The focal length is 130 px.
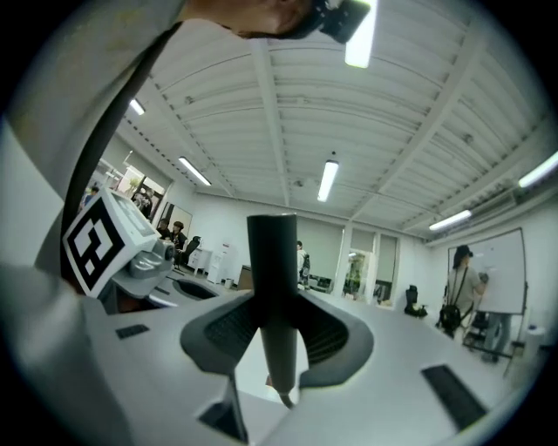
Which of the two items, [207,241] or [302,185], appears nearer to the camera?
[302,185]

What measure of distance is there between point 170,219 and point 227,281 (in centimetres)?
270.9

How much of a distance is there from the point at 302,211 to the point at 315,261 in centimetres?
150.8

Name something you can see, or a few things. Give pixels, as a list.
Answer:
- dark handle [272,287]

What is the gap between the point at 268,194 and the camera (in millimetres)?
3822

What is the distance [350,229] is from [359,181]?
1683mm

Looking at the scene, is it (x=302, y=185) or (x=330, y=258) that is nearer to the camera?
(x=302, y=185)

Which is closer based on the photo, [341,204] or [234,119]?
[234,119]

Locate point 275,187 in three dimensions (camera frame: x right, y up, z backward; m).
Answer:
(-0.124, 0.948, -3.350)

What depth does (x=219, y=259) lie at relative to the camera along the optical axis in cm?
323.5

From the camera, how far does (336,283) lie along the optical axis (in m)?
3.19

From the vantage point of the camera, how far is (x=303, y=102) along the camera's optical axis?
4.006ft

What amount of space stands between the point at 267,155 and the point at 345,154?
1.39 meters

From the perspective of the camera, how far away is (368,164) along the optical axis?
1.83m

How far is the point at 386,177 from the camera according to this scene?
1804 mm

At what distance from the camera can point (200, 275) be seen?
10.513ft

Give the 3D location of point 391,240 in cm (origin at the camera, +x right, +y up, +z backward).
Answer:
(346.5, -52.2, -338.0)

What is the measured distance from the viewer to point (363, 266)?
3.32 meters
